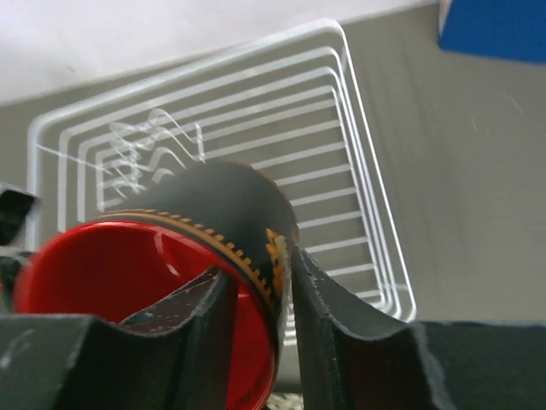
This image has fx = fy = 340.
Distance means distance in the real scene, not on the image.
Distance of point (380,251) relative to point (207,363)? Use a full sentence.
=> The estimated distance from point (380,251) to point (207,363) is 345 millimeters.
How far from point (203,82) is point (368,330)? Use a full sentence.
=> The 3D distance between point (368,330) and point (203,82) comes to 505 millimeters.
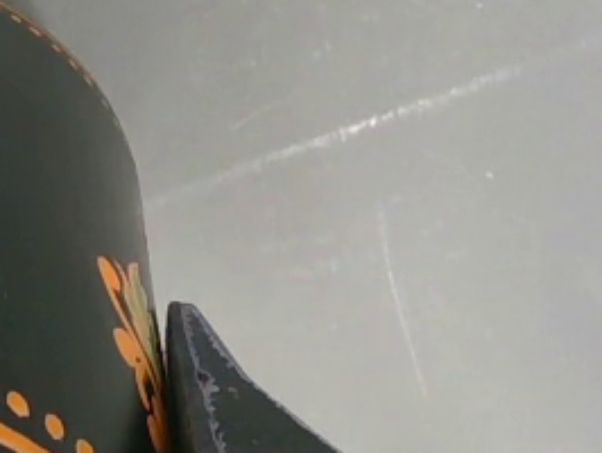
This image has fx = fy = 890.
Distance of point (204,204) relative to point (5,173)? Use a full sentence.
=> The estimated distance from point (204,204) to point (5,173) is 133 millimeters.
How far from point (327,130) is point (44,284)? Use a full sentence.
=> The 3D distance between point (44,284) and point (327,130) comes to 149 millimeters.
